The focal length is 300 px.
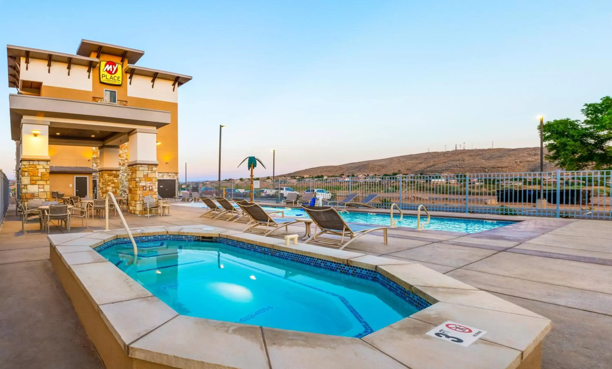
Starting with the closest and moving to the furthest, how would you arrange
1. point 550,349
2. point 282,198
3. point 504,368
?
point 504,368 → point 550,349 → point 282,198

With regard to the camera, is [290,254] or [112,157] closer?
[290,254]

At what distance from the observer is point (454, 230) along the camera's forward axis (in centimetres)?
896

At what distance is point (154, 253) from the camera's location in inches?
247

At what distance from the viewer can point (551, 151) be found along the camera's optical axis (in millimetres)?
30484

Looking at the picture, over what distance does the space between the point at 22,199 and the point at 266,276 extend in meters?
11.8

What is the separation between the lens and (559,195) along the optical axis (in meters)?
10.5

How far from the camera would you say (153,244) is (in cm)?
690

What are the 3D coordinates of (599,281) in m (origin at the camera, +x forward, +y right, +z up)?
(3.67, 3.56, -1.18)

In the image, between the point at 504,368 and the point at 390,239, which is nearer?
the point at 504,368

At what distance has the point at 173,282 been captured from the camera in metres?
4.64

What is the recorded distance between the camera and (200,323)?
7.12 feet

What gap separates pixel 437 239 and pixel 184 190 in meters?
27.5

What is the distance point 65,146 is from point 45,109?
542 inches

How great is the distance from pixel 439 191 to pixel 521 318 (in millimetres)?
13933

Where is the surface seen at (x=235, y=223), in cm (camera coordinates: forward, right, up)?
(995, -233, -128)

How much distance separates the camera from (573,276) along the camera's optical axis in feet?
12.7

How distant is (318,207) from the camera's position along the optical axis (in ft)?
21.2

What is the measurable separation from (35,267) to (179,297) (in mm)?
2640

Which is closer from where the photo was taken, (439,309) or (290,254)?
(439,309)

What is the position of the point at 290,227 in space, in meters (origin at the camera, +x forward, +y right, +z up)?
(8.88, -0.46, -1.28)

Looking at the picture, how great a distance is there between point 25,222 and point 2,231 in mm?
2161

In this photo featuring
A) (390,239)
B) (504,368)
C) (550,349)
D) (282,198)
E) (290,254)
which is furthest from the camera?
(282,198)
